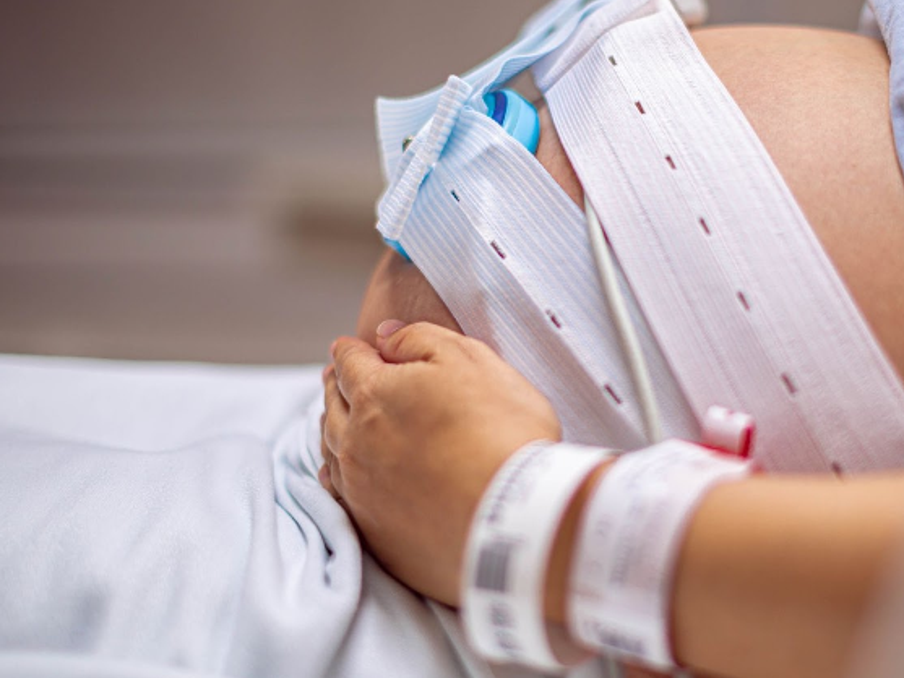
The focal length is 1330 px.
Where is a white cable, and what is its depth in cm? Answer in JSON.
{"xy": [624, 325], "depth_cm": 52.3}
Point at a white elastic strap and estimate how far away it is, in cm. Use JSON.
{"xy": [724, 250], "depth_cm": 51.5}
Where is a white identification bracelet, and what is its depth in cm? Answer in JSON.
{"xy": [521, 555], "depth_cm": 40.8}
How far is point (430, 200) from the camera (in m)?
0.583
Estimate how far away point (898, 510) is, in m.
0.399
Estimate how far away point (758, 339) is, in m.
0.501
